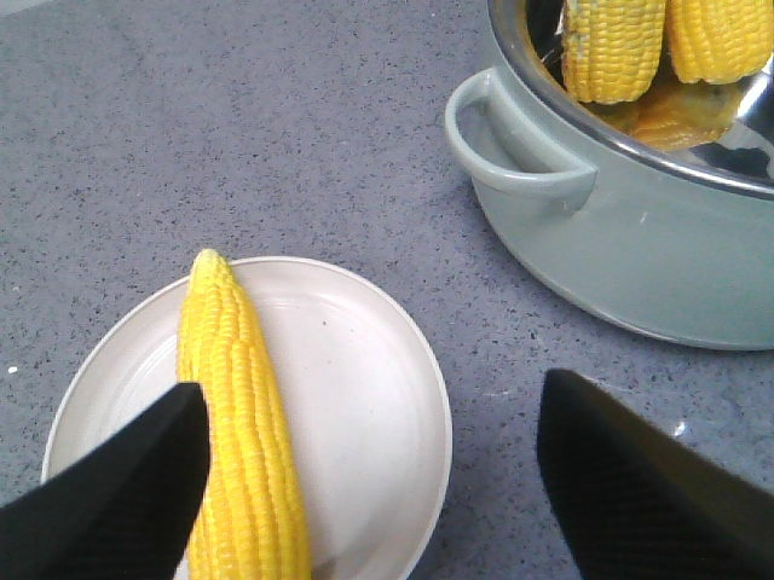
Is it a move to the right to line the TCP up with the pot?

Yep

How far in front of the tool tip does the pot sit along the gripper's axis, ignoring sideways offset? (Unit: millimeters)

126 millimeters

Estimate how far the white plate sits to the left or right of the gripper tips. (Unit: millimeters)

Left 6 millimeters

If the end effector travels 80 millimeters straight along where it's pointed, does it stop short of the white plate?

Yep

